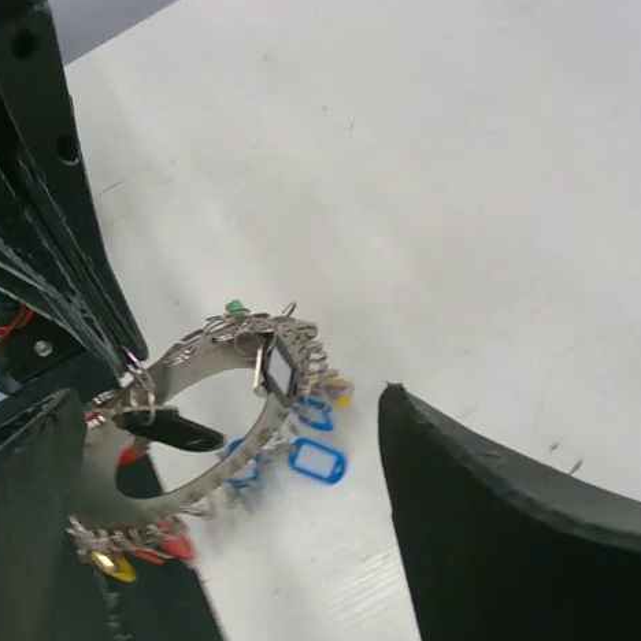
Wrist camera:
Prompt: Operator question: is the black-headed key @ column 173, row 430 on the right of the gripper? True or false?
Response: False.

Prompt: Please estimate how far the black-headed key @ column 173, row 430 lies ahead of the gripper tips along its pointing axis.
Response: Roughly 4 cm.

